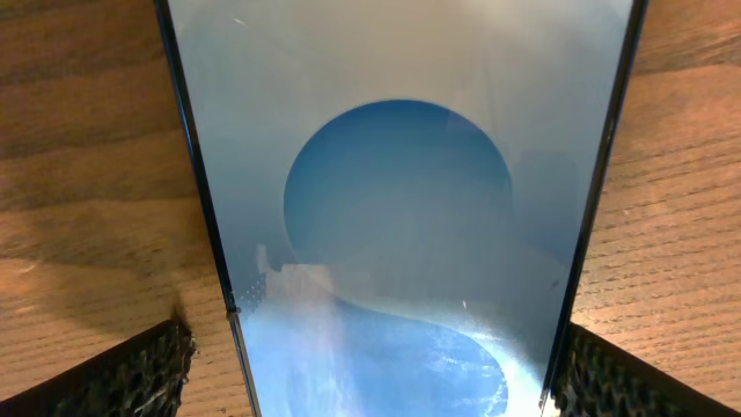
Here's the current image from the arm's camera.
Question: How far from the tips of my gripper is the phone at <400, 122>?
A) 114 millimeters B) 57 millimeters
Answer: B)

